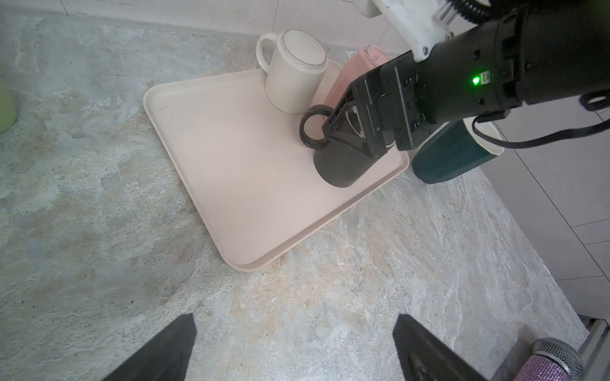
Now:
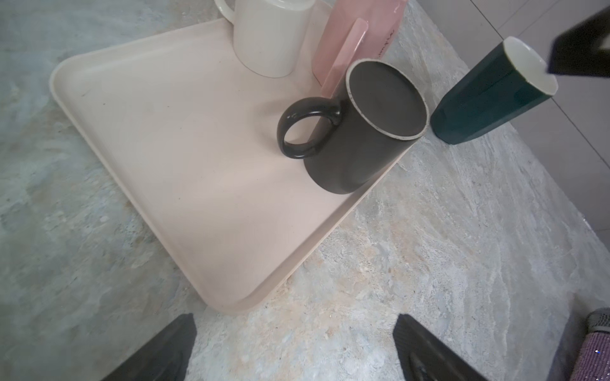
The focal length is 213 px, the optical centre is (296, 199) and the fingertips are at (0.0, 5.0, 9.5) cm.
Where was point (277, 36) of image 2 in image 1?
[297, 86]
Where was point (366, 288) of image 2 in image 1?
[340, 278]
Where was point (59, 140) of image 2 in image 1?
[141, 136]
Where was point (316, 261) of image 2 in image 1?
[304, 250]
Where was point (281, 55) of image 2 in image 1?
[299, 99]
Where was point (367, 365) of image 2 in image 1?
[332, 334]
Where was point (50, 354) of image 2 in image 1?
[119, 270]
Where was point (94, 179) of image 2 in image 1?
[160, 165]
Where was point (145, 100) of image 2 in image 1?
[200, 118]
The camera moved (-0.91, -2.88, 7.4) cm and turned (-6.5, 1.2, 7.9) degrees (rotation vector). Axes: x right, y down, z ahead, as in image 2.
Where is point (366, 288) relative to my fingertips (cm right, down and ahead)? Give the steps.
In image 1: (340, 278)
Lens distortion: small
Without the rotation = (340, 278) rotated by (6.5, -1.2, -7.9) degrees = (342, 245)
Shift in y = 245 - 288 = -43 px
Pixels from centre = 245 - 199 = 46 px
Depth = (focal length * move down - pixels from centre * move ahead) / shift = (213 * (-2.88) - 46 * 7.4) / (-43) = (-613.44 - 340.4) / (-43) = -953.84 / (-43) = 22.2 cm
Right of the camera ≈ 7.4 cm
Down from the camera ≈ 8.7 cm
From the fingertips = (right, down, depth) - fingertips = (7.4, 8.7, 22.2) - (0.0, 5.0, 9.5) = (7.4, 3.7, 12.7) cm
Would the fingertips close on that exact spot? no
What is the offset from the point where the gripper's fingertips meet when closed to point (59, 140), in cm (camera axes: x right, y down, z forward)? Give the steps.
In image 1: (141, 136)
Lens distortion: small
Without the rotation = (141, 136) rotated by (6.5, -1.2, -7.9) degrees = (119, 131)
Shift in x = 119 - 59 = 60 px
Pixels from centre = 119 - 296 = -177 px
Depth = (focal length * move right - pixels from centre * move ahead) / shift = (213 * (-0.91) - (-177) * 7.4) / 60 = (-193.83 - (-1309.8)) / 60 = 1115.97 / 60 = 18.6 cm
Right of the camera ≈ -20.7 cm
Down from the camera ≈ -4.9 cm
From the fingertips = (right, down, depth) - fingertips = (-20.7, -4.9, 18.6) - (0.0, 5.0, 9.5) = (-20.7, -9.9, 9.1) cm
Would the fingertips close on that exact spot? no
